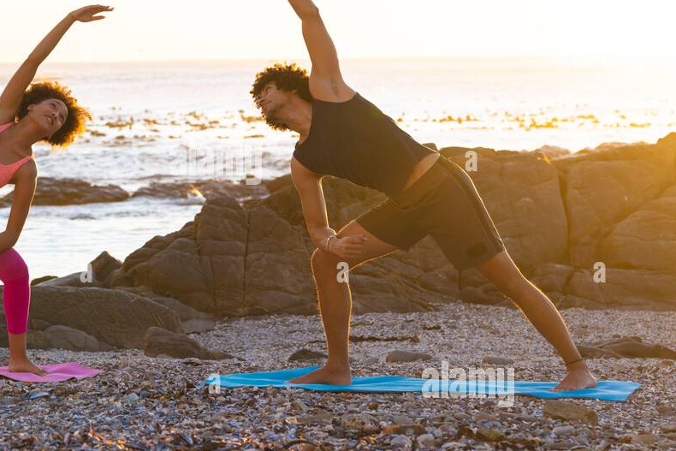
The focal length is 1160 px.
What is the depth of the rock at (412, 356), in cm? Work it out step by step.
Opposite edges: (385, 357), (432, 356)
Actual span ≈ 35.5 cm
Span in the image = sqrt((432 - 385)^2 + (357 - 356)^2) = 47 px
Distance = focal length * actual span / span in the image = 1160 * 35.5 / 47 = 876.2 cm
